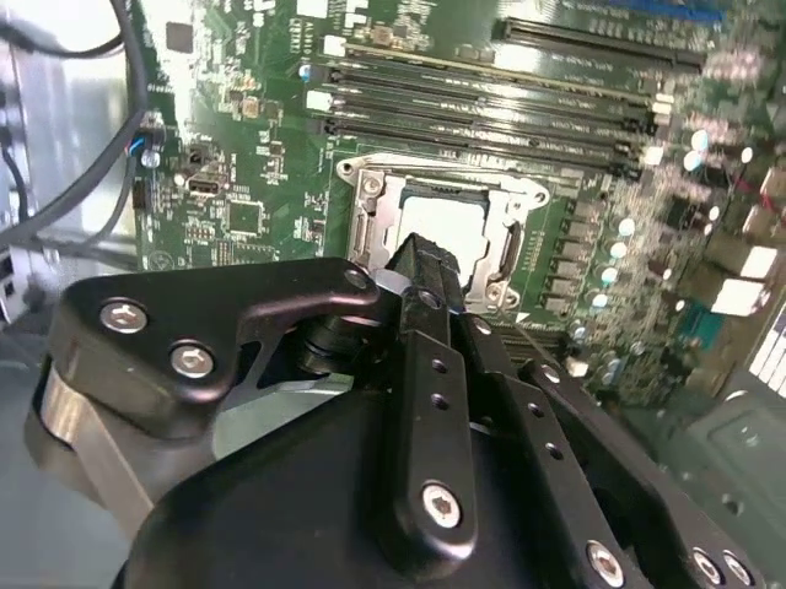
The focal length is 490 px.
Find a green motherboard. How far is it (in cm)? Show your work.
Pixel: (634, 107)
Opposite edges: (134, 201), (758, 201)
Size in the image = 758 - 134 = 624 px
Actual size ≈ 29.7 cm
Depth = focal length × actual size / size in the image = 490 × 29.7 / 624 = 23.3 cm
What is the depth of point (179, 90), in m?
0.209
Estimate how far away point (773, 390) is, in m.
0.230
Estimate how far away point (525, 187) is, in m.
0.236
